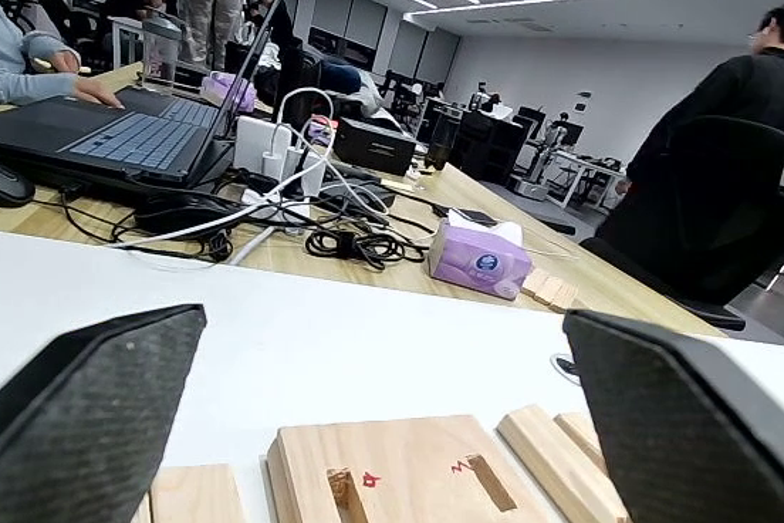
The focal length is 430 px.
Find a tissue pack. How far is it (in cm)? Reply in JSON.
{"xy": [480, 260], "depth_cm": 58.2}
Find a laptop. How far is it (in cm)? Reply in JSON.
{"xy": [149, 152], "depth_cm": 57.7}
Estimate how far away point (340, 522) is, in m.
0.20
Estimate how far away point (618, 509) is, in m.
0.27
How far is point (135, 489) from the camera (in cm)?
7.0
